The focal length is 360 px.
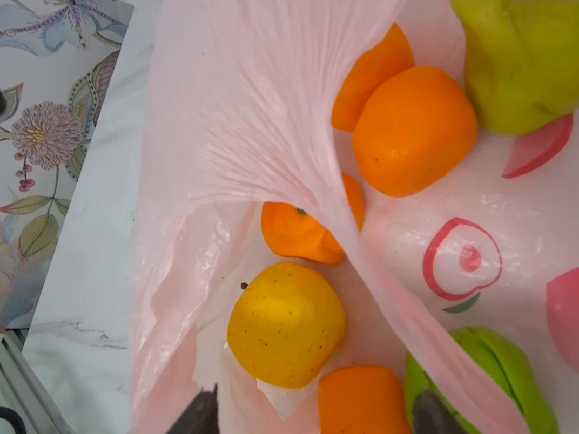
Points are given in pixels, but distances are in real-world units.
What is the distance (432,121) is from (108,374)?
0.419 meters

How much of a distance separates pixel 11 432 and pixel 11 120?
396 millimetres

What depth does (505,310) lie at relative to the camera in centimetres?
20.8

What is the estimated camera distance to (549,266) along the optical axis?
0.655ft

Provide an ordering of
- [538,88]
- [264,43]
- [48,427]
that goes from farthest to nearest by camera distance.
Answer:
[48,427] > [538,88] > [264,43]

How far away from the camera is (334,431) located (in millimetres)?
197

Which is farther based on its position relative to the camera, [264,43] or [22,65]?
[22,65]

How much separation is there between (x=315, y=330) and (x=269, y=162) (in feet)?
0.476

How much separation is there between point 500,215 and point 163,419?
0.684ft

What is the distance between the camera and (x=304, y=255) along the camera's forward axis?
9.81 inches

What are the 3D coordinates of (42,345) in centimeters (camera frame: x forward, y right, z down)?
(51.5, -33.0, 16.1)

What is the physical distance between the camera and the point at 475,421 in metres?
0.100

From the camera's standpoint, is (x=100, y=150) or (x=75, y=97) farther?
(x=75, y=97)

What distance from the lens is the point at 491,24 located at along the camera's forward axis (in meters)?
0.173

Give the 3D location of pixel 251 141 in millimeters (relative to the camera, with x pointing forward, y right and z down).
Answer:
(102, -10, -20)

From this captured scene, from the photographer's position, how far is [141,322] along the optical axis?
154 millimetres

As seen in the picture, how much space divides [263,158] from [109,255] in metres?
0.418

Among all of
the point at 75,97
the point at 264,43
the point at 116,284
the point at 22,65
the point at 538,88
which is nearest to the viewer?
the point at 264,43

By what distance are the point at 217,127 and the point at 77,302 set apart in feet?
1.523

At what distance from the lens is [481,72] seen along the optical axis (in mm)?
194

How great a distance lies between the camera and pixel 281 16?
90 mm

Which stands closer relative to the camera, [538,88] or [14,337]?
[538,88]

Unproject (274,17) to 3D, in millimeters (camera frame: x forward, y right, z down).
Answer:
(91, -4, -47)
